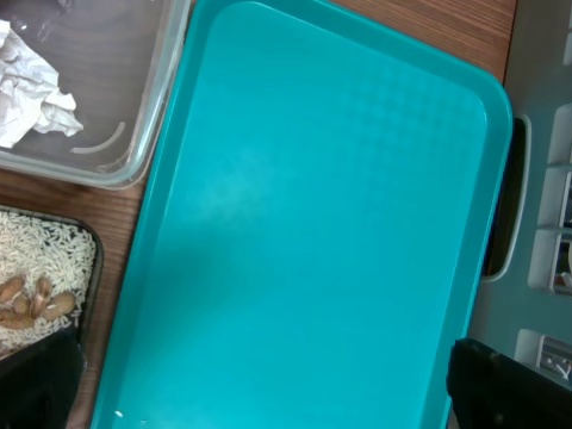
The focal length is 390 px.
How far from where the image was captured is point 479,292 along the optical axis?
37.0 centimetres

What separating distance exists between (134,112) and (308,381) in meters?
0.253

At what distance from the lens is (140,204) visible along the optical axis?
10.88 inches

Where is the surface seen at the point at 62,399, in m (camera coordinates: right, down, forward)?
(-0.051, 0.042, 0.085)

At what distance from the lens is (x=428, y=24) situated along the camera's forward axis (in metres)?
0.354

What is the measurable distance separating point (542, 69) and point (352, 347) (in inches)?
11.80

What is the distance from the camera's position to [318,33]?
1.036 ft

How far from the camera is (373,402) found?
13.70 inches

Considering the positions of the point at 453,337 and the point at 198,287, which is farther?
the point at 453,337

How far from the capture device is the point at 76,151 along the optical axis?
255 mm

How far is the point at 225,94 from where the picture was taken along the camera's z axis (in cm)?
29.3

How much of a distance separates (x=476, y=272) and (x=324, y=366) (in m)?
0.164

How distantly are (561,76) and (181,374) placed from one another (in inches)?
15.65

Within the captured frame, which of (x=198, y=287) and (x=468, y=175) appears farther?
(x=468, y=175)

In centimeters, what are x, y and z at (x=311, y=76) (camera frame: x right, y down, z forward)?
(2.0, -11.2, 31.6)

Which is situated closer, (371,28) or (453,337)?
(371,28)

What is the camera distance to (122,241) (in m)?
0.273
